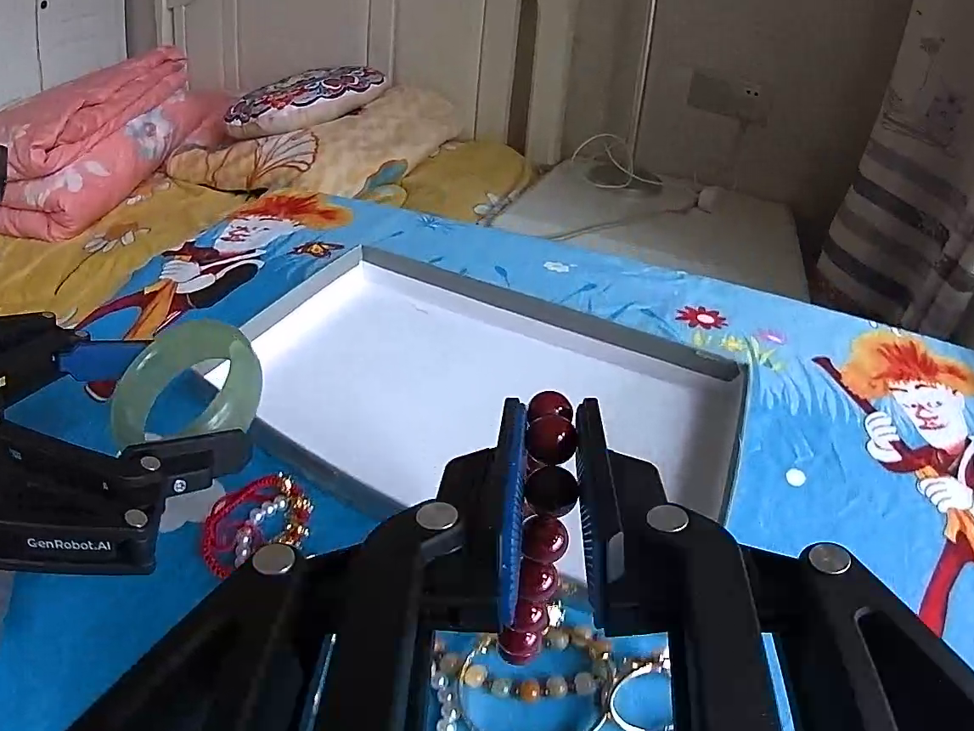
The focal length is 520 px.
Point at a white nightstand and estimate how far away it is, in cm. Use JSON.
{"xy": [744, 238], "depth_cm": 88.3}
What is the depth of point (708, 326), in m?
0.389
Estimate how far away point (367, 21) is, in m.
1.125
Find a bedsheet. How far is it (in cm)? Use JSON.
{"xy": [819, 472], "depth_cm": 27.2}
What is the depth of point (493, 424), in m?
0.288
